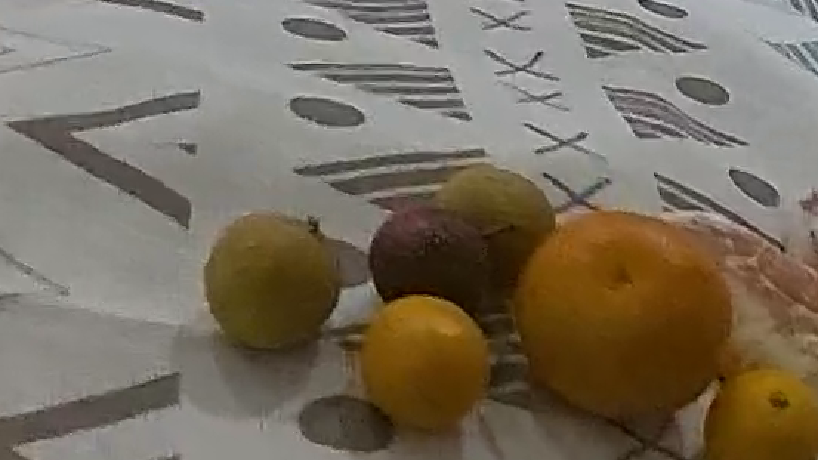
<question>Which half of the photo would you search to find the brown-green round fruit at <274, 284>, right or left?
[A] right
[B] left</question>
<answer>[B]</answer>
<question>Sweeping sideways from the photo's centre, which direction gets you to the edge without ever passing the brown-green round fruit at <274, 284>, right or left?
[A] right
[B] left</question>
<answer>[A]</answer>
